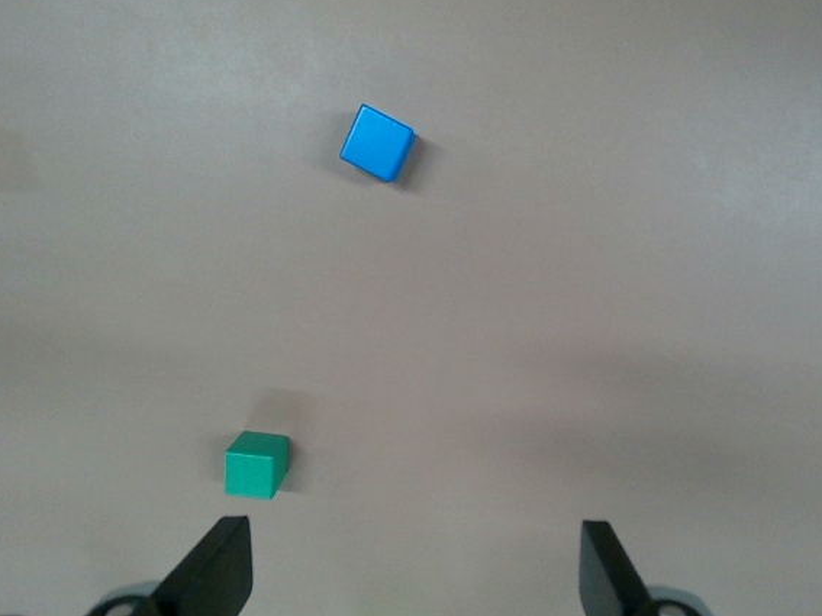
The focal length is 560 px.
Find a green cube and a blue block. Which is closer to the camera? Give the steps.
Green cube: pixel (257, 457), depth: about 55.7 cm
Blue block: pixel (376, 147), depth: about 48.2 cm
Comparison: 48.2 < 55.7
Answer: blue block
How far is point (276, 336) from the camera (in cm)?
57.6
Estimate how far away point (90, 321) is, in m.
0.571
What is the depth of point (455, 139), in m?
0.529
